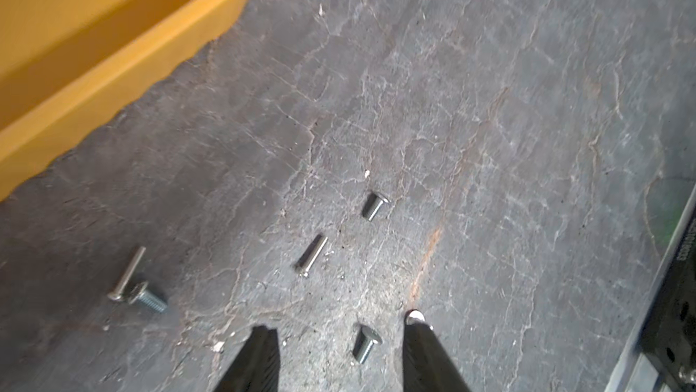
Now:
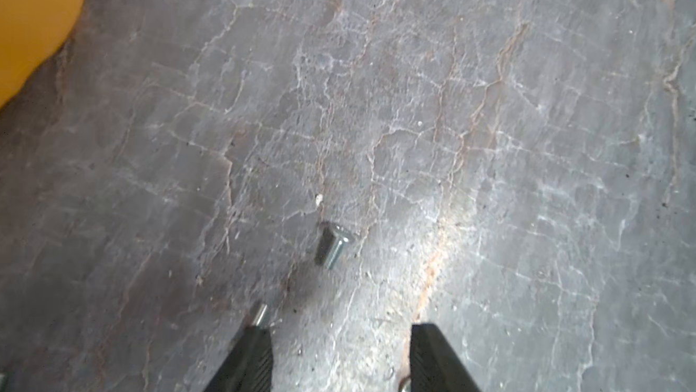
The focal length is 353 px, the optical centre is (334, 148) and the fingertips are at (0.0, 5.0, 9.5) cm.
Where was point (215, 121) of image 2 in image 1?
[307, 105]
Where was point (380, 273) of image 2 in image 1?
[401, 233]
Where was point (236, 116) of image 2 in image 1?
[320, 105]
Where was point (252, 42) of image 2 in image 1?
[336, 59]
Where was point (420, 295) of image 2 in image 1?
[425, 254]
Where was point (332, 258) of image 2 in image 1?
[372, 215]
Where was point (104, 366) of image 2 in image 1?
[211, 259]
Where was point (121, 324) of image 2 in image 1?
[227, 232]
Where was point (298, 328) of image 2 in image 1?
[343, 260]
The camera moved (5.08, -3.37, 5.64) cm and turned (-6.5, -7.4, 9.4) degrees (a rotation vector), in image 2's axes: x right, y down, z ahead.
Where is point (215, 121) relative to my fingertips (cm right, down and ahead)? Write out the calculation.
In image 1: (307, 105)
Lens distortion: small
With the camera's turn undone = (307, 105) rotated by (6.5, 7.4, -9.4) degrees = (342, 65)
Shift in x = 342 - 215 = 127 px
Pixels from centre = 342 - 334 = 8 px
Depth = (focal length × move right - pixels from centre × move ahead) / shift = (353 × 5.08 - 8 × 5.64) / 127 = (1793.24 - 45.12) / 127 = 1748.12 / 127 = 13.8 cm
Right of the camera = (x - centre x) × depth / focal length = (215 - 334) × 13.8 / 353 = -4.7 cm
Down from the camera = (y - centre y) × depth / focal length = (121 - 148) × 13.8 / 353 = -1.1 cm
Offset = (right, down, depth) - fingertips = (-4.7, -1.1, 13.8) - (0.0, 5.0, 9.5) = (-4.7, -6.1, 4.3) cm
Between the fingers? no
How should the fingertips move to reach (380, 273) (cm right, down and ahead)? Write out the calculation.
In image 1: (401, 233)
Lens distortion: small
With the camera's turn undone = (401, 233) rotated by (6.5, 7.4, -9.4) degrees = (458, 178)
Shift in y = 178 - 273 = -95 px
Pixels from centre = 178 - 148 = 30 px
Depth = (focal length × move down - pixels from centre × move ahead) / shift = (353 × (-3.37) - 30 × 5.64) / (-95) = (-1189.61 - 169.2) / (-95) = -1358.81 / (-95) = 14.3 cm
Right of the camera ≈ 1.8 cm
Down from the camera ≈ 4.8 cm
Offset = (right, down, depth) - fingertips = (1.8, 4.8, 14.3) - (0.0, 5.0, 9.5) = (1.8, -0.2, 4.8) cm
Between the fingers? no
